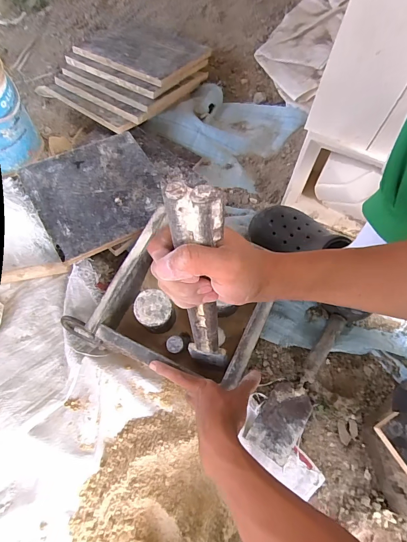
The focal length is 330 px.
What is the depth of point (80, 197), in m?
0.636
